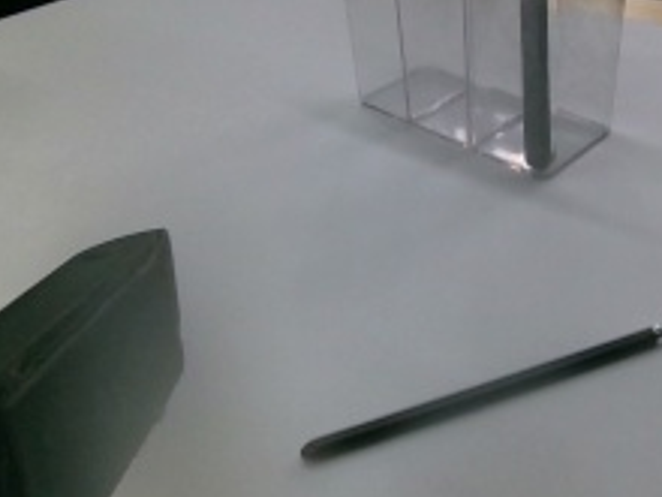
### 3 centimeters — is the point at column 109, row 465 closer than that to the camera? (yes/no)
no

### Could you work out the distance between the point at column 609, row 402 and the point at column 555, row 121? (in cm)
12.4 centimeters

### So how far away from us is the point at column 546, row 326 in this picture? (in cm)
21.3 centimeters

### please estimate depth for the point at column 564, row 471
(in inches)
6.9 inches

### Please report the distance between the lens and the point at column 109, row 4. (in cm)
55.5 centimeters

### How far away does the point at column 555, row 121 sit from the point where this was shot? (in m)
0.262 meters

